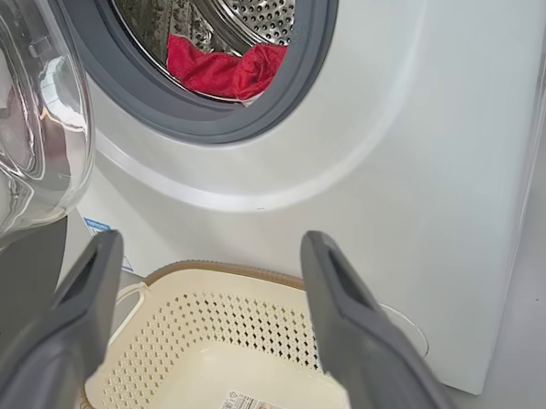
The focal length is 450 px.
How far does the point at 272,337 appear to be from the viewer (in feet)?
1.91

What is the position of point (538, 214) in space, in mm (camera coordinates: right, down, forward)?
(383, 12, 730)

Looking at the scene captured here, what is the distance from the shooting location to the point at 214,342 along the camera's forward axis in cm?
62.0

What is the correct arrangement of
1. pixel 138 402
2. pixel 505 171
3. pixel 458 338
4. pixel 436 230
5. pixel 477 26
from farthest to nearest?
pixel 138 402
pixel 458 338
pixel 436 230
pixel 505 171
pixel 477 26

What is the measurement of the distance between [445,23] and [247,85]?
0.783ft

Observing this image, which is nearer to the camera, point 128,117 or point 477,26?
point 477,26

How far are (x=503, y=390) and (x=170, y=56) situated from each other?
52.4 centimetres

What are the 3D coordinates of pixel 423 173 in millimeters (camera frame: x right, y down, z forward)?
(111, -24, 363)

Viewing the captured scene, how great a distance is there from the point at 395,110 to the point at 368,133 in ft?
0.12

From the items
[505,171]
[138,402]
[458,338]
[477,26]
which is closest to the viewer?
[477,26]

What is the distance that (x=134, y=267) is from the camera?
70.3cm

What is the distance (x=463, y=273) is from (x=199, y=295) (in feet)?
1.04

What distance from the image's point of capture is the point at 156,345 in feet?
1.88

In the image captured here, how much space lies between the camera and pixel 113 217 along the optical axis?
643 millimetres

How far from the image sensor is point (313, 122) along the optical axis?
40.0cm

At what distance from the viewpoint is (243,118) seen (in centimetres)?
43.1

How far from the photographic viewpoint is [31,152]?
29.3 centimetres

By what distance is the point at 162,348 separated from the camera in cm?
58.2

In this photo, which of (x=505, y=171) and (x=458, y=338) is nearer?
(x=505, y=171)

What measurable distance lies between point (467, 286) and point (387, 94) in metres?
0.18

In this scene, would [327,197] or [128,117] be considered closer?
[327,197]

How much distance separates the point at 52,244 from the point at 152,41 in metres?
0.28

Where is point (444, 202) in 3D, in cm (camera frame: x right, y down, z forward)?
(12.8, -0.3, 37.0)
